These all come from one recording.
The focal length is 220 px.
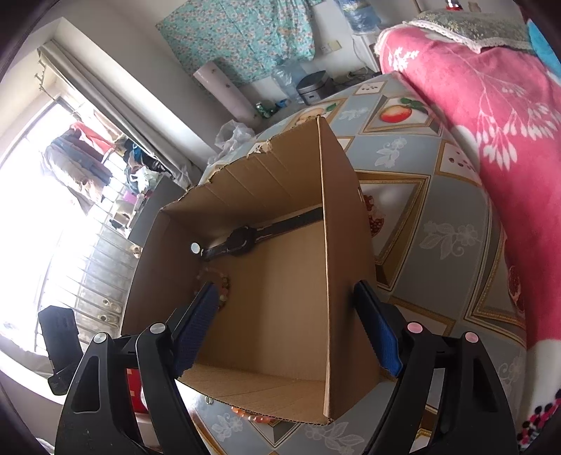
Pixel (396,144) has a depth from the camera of 24.3 centimetres.
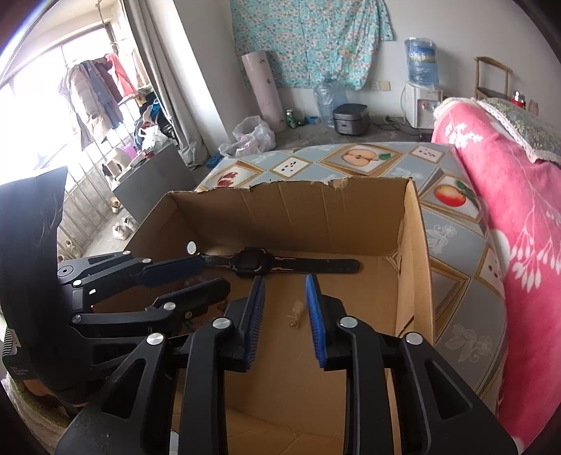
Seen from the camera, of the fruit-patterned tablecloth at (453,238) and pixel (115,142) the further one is pixel (115,142).
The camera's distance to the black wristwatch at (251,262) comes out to 26.7 centimetres.
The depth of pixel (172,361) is 6.0 centimetres.
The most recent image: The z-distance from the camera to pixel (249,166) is 47.8 centimetres.
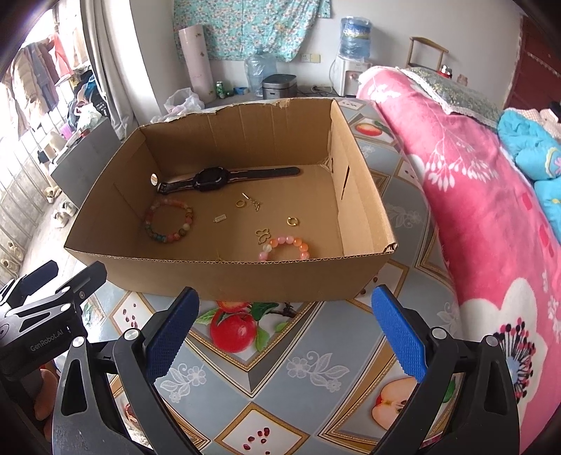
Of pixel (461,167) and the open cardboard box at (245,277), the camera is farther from pixel (461,167).
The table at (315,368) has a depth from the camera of 17.0 centimetres.
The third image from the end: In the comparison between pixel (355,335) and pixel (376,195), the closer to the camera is pixel (355,335).
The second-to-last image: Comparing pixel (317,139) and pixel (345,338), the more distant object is pixel (317,139).
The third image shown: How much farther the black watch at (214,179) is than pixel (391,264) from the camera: 7.4 centimetres.
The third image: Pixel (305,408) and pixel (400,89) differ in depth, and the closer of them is pixel (305,408).
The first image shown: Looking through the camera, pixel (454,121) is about 21.7 centimetres away.
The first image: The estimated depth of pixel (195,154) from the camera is 167.5 centimetres.
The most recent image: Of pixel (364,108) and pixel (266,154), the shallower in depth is pixel (266,154).
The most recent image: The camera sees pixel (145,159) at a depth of 27.0 centimetres.
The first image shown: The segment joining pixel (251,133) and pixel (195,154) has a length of 54.1 centimetres.
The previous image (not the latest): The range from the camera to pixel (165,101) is 124.7 centimetres.
